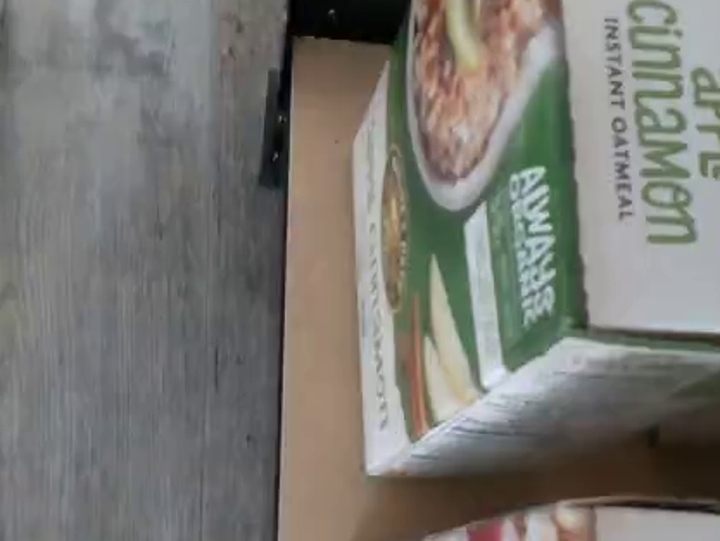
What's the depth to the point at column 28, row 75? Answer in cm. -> 48.6 centimeters
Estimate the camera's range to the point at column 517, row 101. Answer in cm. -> 20.1 centimeters
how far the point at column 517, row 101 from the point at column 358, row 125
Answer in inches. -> 8.3 inches
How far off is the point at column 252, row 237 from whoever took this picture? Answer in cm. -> 47.4 centimeters
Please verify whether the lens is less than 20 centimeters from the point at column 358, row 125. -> No
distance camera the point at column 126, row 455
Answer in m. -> 0.435 meters
